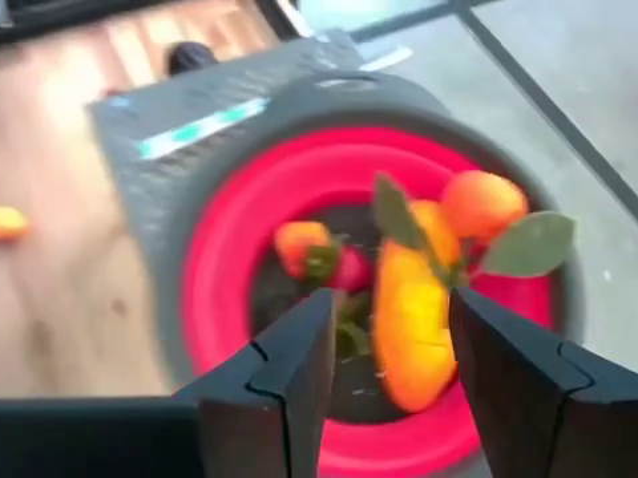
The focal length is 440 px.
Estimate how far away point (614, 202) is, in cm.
152.8
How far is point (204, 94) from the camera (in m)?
0.330
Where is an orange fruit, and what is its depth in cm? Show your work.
Location: (483, 201)
Edge pixels: (449, 225), (509, 181)
Span in the image = sqrt((509 - 449)^2 + (225 - 181)^2) = 74 px
Physical span: about 3.7 cm
Depth = focal length * physical span / span in the image = 440 * 3.7 / 74 = 22.0 cm
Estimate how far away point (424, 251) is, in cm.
22.4
